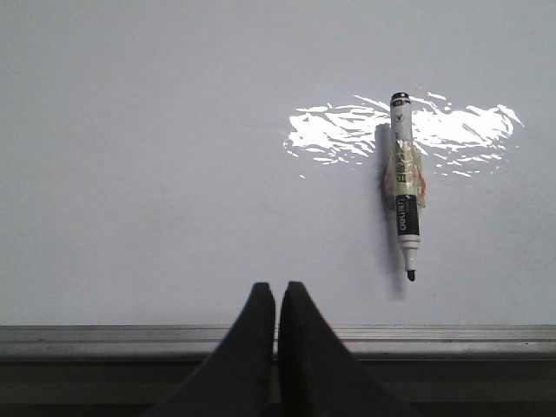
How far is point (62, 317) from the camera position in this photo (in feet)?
0.914

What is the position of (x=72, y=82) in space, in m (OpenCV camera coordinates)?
(-0.160, -0.085, 0.337)

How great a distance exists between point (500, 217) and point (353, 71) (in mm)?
160

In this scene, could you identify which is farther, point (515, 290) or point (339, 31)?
point (339, 31)

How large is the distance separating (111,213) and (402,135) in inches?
8.40

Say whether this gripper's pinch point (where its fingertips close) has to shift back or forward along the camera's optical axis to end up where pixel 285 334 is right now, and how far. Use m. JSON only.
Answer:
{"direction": "back", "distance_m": 0.022}

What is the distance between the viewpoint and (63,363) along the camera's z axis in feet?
0.880

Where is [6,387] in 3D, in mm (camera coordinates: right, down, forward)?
(-176, 127, 278)

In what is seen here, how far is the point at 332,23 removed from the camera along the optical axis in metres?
0.369

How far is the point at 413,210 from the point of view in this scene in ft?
0.954

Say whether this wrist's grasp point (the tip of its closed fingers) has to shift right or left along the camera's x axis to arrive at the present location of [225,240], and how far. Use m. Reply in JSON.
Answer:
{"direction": "left", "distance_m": 0.037}

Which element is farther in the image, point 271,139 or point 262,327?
point 271,139

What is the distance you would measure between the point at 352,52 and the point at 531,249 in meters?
0.205

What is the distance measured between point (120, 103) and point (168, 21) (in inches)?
3.35

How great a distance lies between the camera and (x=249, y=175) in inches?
12.51

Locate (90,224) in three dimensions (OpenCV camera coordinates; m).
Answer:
(-0.131, 0.023, 0.300)

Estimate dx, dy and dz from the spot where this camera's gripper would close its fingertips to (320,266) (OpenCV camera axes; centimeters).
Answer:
(2.9, 1.9, 18.2)

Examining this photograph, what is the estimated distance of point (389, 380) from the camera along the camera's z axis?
28.9 centimetres

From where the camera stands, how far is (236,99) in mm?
339

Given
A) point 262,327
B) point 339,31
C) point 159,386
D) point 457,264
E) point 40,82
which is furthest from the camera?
point 339,31

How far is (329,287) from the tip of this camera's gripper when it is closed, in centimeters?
18.4

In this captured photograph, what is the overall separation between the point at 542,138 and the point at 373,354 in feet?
0.715

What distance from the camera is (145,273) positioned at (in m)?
0.290

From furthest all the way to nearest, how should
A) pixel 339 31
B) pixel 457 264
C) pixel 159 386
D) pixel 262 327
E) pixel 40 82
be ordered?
pixel 339 31
pixel 40 82
pixel 457 264
pixel 159 386
pixel 262 327

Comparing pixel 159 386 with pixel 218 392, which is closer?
pixel 218 392

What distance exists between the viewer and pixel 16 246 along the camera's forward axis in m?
0.293
